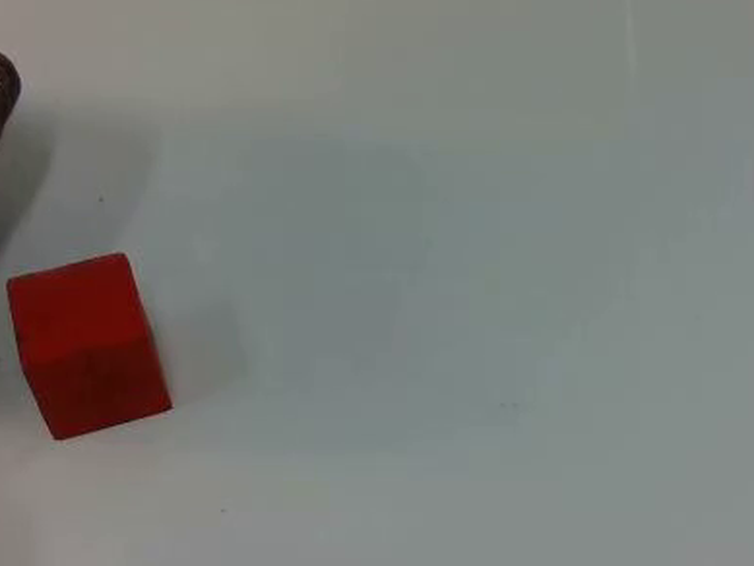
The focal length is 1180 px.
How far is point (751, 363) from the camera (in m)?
0.508
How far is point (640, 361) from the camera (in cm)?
51.0
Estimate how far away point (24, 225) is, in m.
0.570
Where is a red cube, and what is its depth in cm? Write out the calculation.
Location: (92, 367)
Endpoints: (64, 267), (107, 424)
Apparent size = sqrt((107 - 64)**2 + (424 - 267)**2) = 163 px
True size ~ 6.6 cm
Distance = focal length * true size / apparent size = 1180 * 6.6 / 163 = 47.8 cm
